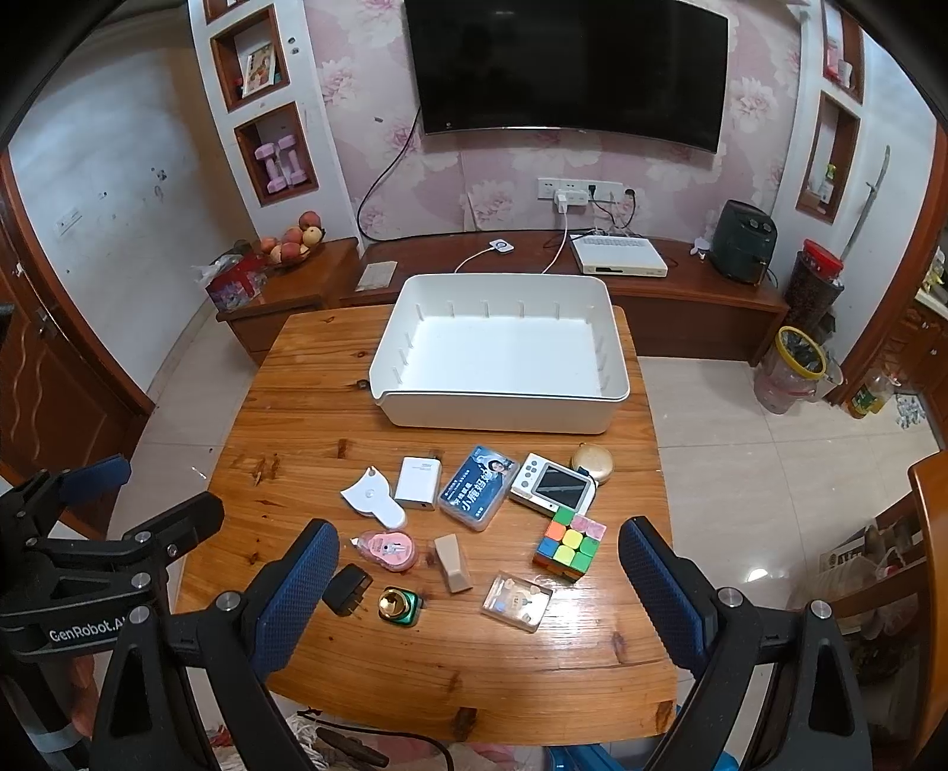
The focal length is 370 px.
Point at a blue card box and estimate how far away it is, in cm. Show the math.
Position in the image: (477, 488)
Edge pixels: (458, 519), (499, 453)
Apparent size = √((499 − 458)² + (519 − 453)²) = 78 px
True size ≈ 8.7 cm
Distance from the camera = focal length × true size / apparent size = 370 × 8.7 / 78 = 41.3 cm
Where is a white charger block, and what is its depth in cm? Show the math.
Position in the image: (419, 482)
Edge pixels: (413, 502), (424, 457)
Apparent size = √((424 − 413)² + (502 − 457)²) = 46 px
True size ≈ 5.3 cm
Distance from the camera = focal length × true size / apparent size = 370 × 5.3 / 46 = 42.6 cm
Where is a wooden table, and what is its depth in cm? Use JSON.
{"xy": [308, 416], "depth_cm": 50.4}
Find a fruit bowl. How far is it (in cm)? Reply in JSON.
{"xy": [294, 241], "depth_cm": 105.6}
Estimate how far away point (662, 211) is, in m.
1.16
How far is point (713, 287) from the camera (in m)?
1.06
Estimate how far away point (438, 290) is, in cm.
55.6
